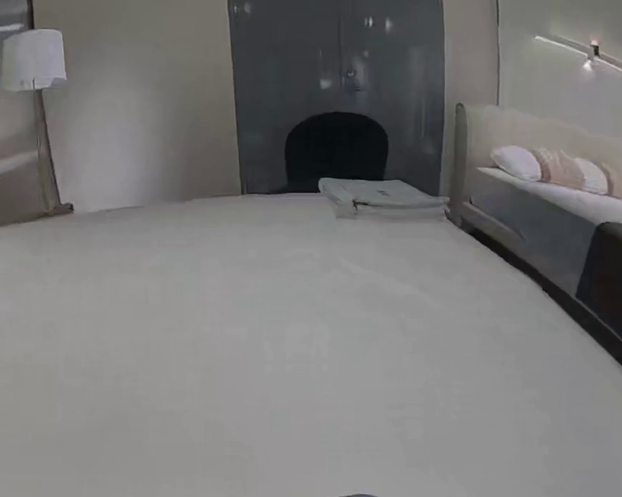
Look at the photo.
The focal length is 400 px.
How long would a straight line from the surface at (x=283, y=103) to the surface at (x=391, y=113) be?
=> I'd say 2.4 ft.
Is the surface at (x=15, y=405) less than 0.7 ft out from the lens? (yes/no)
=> no
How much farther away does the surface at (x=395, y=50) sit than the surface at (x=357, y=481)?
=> 7.9 ft farther.
